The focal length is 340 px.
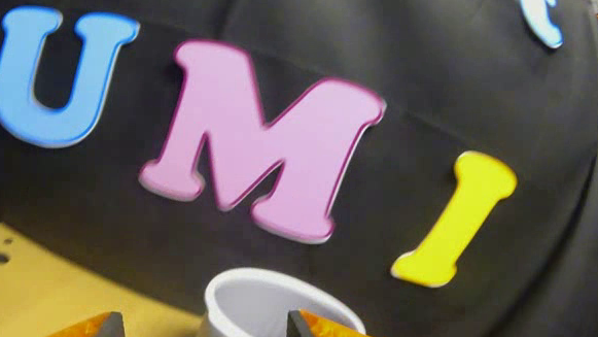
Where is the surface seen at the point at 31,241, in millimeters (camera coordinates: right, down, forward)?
(-591, 195, 544)

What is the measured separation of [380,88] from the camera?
487mm

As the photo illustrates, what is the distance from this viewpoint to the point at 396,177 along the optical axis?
0.523m

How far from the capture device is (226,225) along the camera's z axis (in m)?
0.531

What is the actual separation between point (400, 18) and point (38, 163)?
721 millimetres

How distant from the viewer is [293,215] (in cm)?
52.6

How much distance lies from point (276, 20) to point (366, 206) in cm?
35.6

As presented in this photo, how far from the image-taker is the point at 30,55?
1.365 ft

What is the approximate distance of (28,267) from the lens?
1.499 ft

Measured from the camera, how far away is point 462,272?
57.3 centimetres

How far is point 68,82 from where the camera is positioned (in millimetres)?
448

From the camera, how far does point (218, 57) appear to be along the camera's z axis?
453 mm

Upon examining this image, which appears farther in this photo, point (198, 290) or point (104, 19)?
point (198, 290)

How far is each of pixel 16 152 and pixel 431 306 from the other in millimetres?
924

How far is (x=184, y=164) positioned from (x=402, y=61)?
15.52 inches

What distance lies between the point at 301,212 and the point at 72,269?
1.608 ft

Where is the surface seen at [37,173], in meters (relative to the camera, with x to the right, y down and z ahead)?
(-0.505, 0.010, 0.495)

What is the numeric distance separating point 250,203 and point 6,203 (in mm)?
558

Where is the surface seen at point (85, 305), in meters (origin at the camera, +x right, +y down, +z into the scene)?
(-0.367, 0.290, 0.455)
